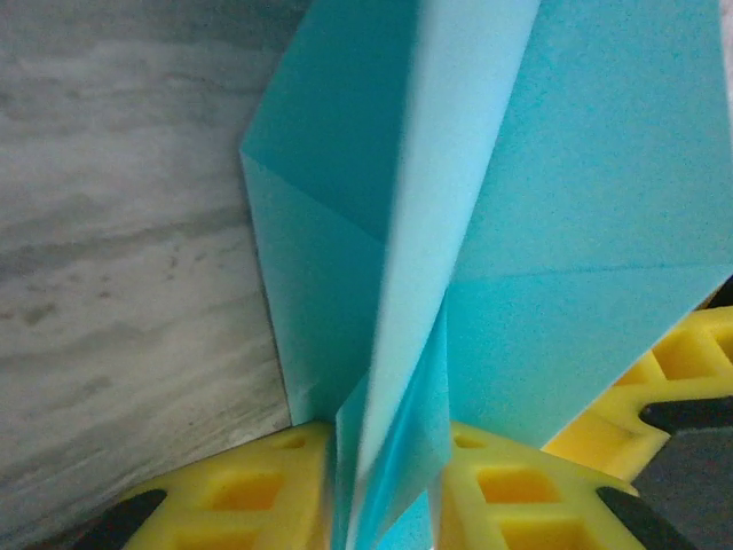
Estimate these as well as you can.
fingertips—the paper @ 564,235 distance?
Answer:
5.5 cm.
